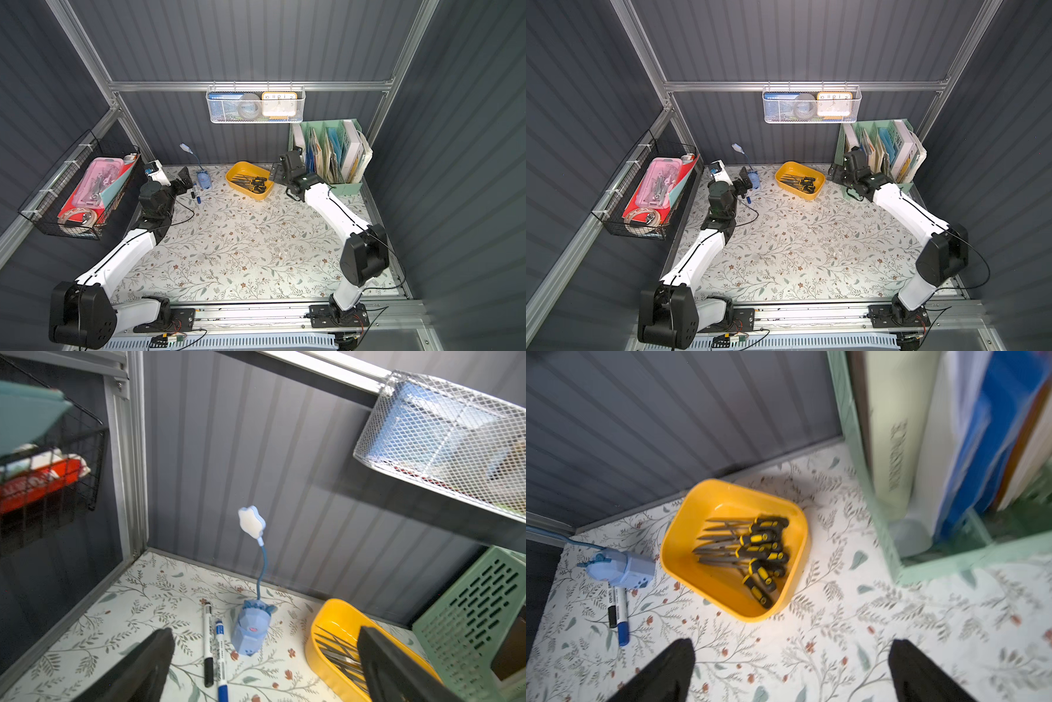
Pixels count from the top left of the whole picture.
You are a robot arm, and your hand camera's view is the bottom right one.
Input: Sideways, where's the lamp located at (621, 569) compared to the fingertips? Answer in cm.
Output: left: 31.4 cm
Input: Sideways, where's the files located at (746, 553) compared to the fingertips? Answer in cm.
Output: left: 8.0 cm
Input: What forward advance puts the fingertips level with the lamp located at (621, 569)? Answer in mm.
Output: 262 mm
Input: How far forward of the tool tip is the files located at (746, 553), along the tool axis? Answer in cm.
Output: 24.2 cm
